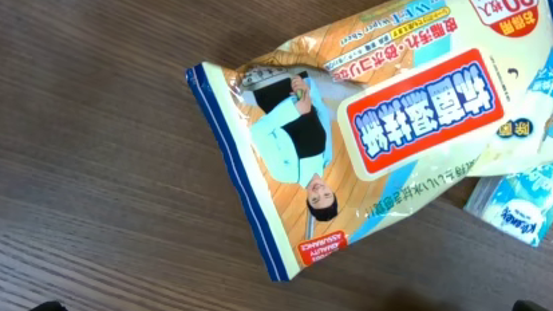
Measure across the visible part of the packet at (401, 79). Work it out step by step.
Real span: about 11.2 cm
Edge pixels: (374, 8), (444, 191)
Span in pixels = sqrt((444 - 374)^2 + (191 - 8)^2) = 196 px
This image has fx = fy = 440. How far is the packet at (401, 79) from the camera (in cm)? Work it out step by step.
Distance = focal length * real span / span in pixels = 440 * 11.2 / 196 = 25.1 cm
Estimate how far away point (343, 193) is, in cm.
24.6
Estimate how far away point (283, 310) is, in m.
0.302
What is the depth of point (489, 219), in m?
0.280
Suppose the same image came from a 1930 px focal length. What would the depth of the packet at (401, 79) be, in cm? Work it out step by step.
Distance = focal length * real span / span in pixels = 1930 * 11.2 / 196 = 110.3 cm
